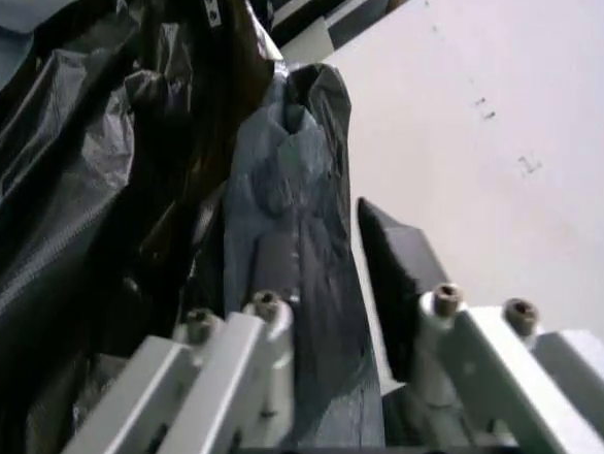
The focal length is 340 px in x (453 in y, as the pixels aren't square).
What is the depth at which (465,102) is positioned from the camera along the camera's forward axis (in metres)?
0.587

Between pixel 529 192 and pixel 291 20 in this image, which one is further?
pixel 291 20

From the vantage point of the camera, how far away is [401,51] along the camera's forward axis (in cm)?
70.5

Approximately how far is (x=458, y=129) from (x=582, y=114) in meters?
0.166

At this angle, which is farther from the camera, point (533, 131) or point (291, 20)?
point (291, 20)

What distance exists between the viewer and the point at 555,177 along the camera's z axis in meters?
0.473

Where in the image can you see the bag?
[298,180]

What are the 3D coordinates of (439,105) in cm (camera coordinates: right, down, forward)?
(24.8, -16.4, 60.7)

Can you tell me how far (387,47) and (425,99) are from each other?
0.156 meters

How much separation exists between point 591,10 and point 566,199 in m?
0.281

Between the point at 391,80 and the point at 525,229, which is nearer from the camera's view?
the point at 525,229

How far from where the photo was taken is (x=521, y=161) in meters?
0.503

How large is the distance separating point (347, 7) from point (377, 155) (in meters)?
0.899

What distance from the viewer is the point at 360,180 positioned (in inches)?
24.11

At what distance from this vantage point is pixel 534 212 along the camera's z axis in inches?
18.36

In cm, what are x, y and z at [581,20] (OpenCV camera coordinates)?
(45.9, -25.4, 55.2)

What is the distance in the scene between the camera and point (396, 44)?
716 millimetres

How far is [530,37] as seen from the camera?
0.583m
